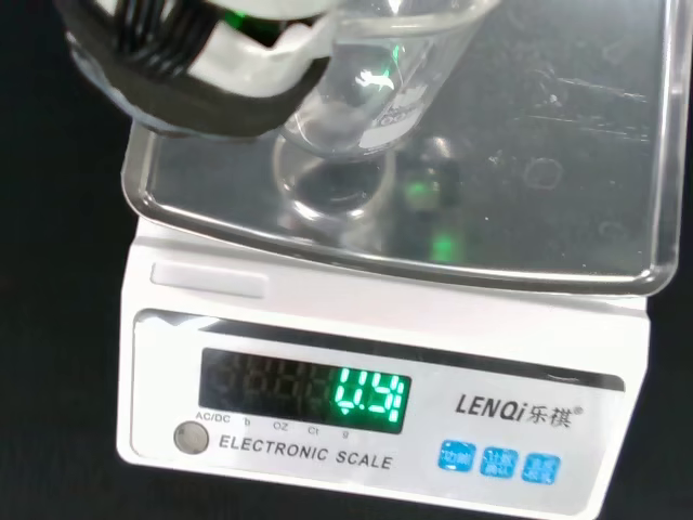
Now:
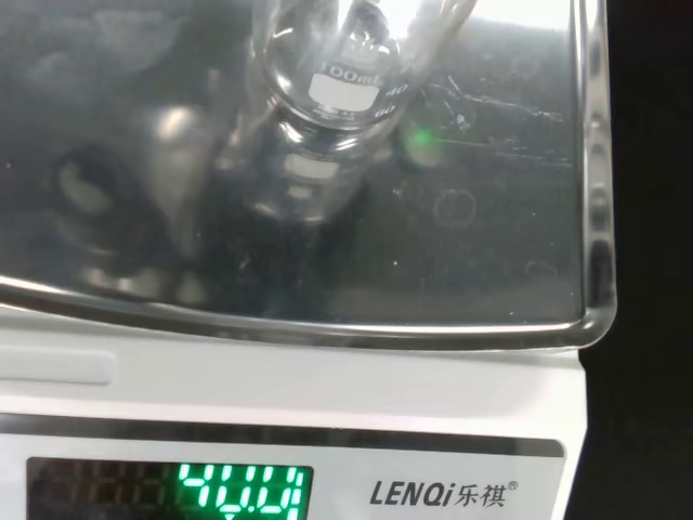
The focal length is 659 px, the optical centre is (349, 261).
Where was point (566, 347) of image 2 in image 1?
[629, 295]
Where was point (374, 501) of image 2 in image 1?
[458, 410]
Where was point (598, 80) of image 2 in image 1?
[682, 65]
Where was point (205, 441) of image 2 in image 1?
[329, 348]
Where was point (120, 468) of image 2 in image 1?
[267, 363]
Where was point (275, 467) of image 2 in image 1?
[382, 374]
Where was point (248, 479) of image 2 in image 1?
[360, 382]
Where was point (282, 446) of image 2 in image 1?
[387, 358]
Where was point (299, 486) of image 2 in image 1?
[400, 393]
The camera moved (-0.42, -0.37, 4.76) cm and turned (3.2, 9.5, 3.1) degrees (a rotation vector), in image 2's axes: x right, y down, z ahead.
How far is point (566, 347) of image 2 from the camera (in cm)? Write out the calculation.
Match in image 1: (629, 295)
Lens distortion: small
With the camera's turn undone = (629, 295) rotated by (-3.2, -9.5, -3.1) degrees = (511, 318)
Disparity in x = 511 − 566 = -55 px
Pixels from centre = 511 − 349 = 162 px
Depth = (focal length × move right − pixels from centre × move ahead) ÷ disparity = (659 × (-0.42) − 162 × 4.76) ÷ (-55) = (-276.78 − 771.12) ÷ (-55) = -1047.9 ÷ (-55) = 19.1 cm
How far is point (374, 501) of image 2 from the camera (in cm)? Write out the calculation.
Match in image 1: (458, 410)
Lens distortion: small
With the camera's turn undone = (458, 410) rotated by (-3.2, -9.5, -3.1) degrees = (357, 444)
Disparity in y = 444 − 501 = -57 px
Pixels from centre = 444 − 261 = 183 px
Depth = (focal length × move down − pixels from centre × move ahead) ÷ disparity = (659 × (-0.37) − 183 × 4.76) ÷ (-57) = (-243.83 − 871.08) ÷ (-57) = -1114.91 ÷ (-57) = 19.6 cm
